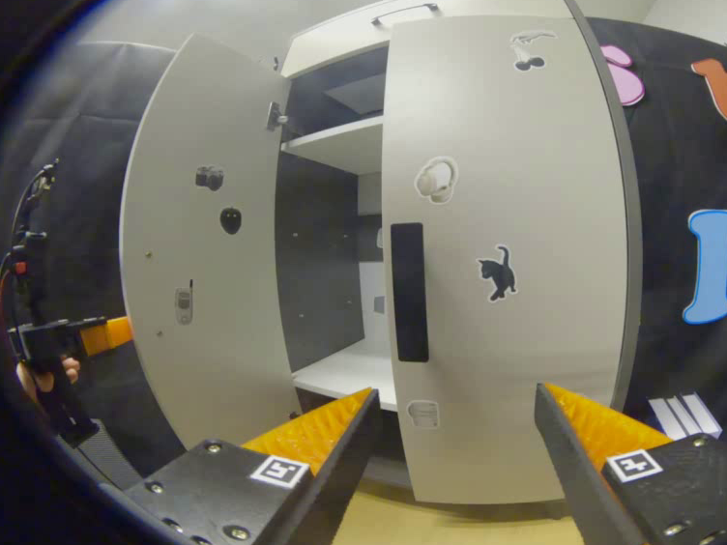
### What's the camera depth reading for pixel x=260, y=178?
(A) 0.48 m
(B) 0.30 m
(A)

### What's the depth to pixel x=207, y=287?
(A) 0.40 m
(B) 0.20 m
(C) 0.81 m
(A)

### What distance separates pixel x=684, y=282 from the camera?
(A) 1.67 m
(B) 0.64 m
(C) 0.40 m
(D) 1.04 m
(C)

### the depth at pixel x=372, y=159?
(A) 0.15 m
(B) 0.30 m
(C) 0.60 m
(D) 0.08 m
(C)

